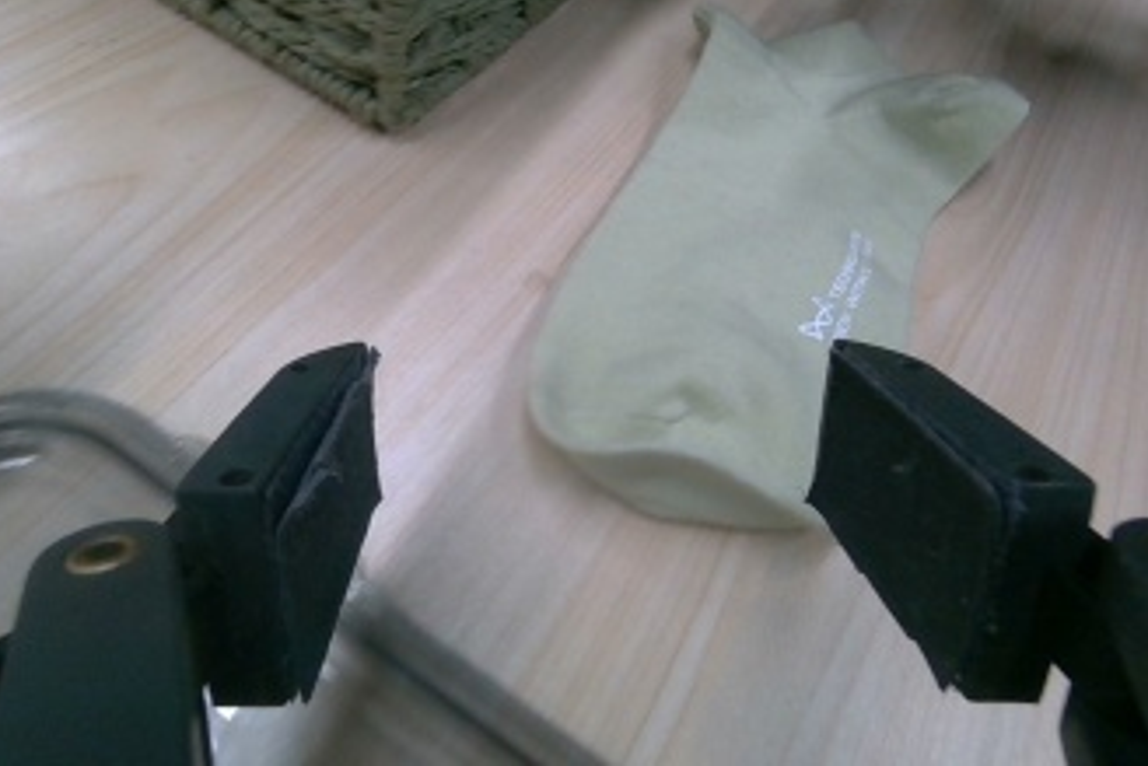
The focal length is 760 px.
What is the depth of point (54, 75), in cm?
18.0
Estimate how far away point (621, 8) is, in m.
0.233
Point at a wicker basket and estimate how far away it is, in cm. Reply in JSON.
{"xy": [379, 8], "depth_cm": 16.0}
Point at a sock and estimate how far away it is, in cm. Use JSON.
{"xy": [743, 264], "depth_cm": 18.6}
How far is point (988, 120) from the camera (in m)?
0.206
